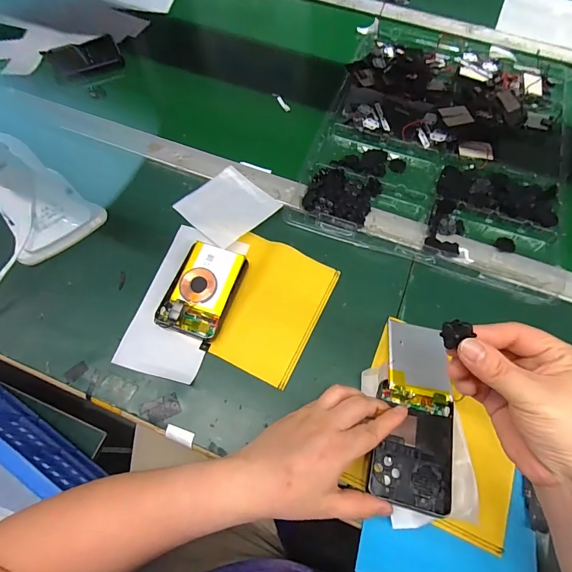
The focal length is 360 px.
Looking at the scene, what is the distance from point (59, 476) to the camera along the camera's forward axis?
1.357 feet

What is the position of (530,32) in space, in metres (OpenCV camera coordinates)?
(0.434, -0.450, 0.642)

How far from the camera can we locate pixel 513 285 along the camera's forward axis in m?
0.417

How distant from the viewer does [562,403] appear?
0.222 metres

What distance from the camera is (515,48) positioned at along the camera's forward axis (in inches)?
24.06

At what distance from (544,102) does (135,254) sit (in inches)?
25.09

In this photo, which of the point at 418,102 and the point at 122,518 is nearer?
the point at 122,518

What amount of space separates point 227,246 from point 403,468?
0.958 ft

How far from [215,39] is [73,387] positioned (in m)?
0.608

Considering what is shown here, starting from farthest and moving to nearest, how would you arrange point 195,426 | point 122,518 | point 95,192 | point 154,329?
point 95,192 → point 154,329 → point 195,426 → point 122,518

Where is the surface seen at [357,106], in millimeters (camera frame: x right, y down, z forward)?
(105, -265, 534)

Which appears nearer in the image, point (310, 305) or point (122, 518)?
point (122, 518)

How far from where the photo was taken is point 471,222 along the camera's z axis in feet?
1.514

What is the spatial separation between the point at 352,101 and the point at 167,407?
485 millimetres

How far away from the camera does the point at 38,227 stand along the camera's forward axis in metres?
0.416

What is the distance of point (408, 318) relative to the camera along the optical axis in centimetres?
40.5

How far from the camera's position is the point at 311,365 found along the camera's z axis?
0.383 meters

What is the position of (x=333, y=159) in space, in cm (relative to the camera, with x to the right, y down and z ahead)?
(6.7, -17.9, 50.8)

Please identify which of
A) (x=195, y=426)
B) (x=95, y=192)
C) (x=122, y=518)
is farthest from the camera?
(x=95, y=192)

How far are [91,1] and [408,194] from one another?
25.64 inches

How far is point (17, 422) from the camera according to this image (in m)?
0.489

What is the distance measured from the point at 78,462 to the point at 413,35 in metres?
0.848

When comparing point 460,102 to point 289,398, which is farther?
point 460,102
